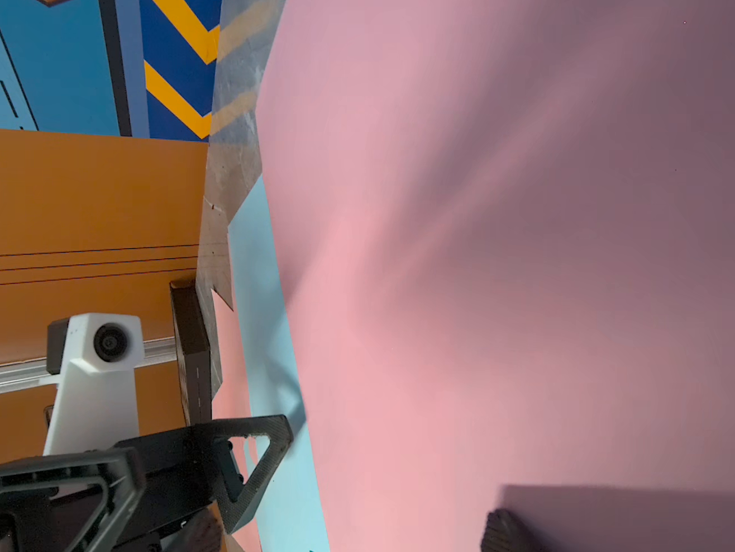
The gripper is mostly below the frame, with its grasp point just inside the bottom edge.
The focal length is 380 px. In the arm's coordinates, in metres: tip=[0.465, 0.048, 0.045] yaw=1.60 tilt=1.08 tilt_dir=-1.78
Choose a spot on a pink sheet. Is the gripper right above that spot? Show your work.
Pink sheet: at (582, 188)
Going straight down, the gripper lands at: (458, 485)
Offset right in the picture ≈ 0.026 m
Offset up in the picture ≈ 0.077 m
Picture right, in the arm's axes = (cos(yaw), sin(yaw)) = (cos(1.60), sin(1.60)) = (-0.029, 1.000)
Picture up, in the arm's axes = (-sin(yaw), cos(yaw)) = (-1.000, -0.029)
Move = offset right * picture right + offset up * picture up = 0.026 * (-0.029, 1.000) + 0.077 * (-1.000, -0.029) = (-0.078, 0.024) m
Target = tip + move = (0.465, 0.048) + (-0.078, 0.024) = (0.387, 0.072) m
Distance to move = sqrt((-0.078)^2 + 0.024^2) = 0.082 m
Lined up (within 0.02 m)? 0.082 >= 0.02, so no
